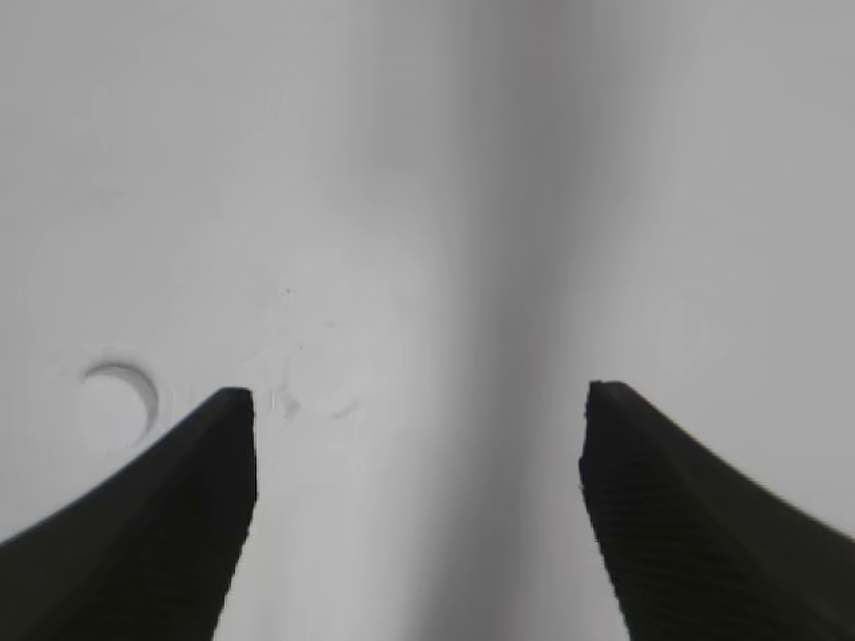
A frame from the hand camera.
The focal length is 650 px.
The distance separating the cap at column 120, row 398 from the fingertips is 9.6 in.
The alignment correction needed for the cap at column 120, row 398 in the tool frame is 5.6 in left and 4.0 in down.
